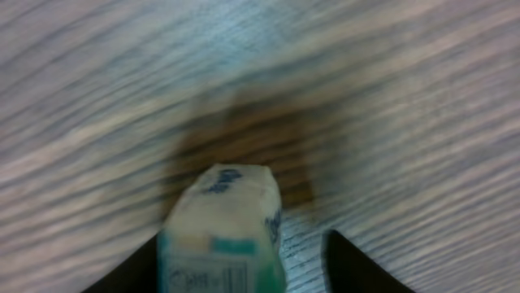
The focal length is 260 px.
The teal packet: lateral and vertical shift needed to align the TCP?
Adjust 0.3in to the left and 1.1in up.
